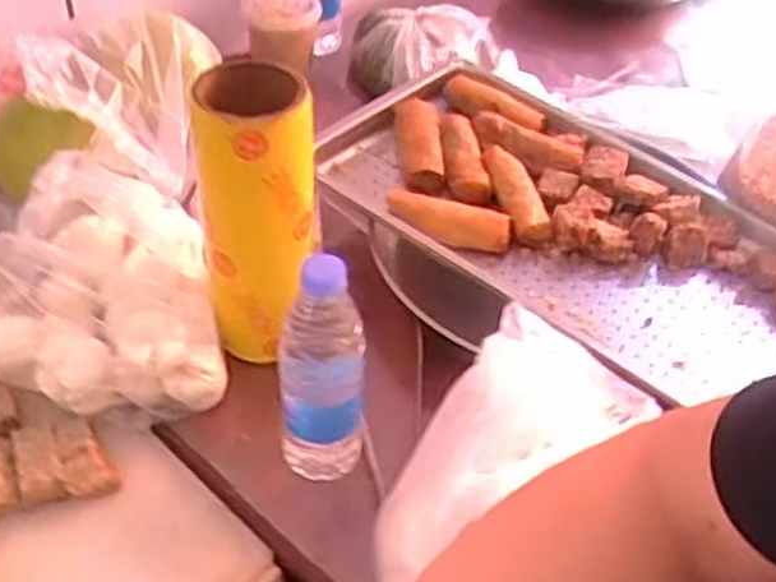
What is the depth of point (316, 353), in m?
0.68
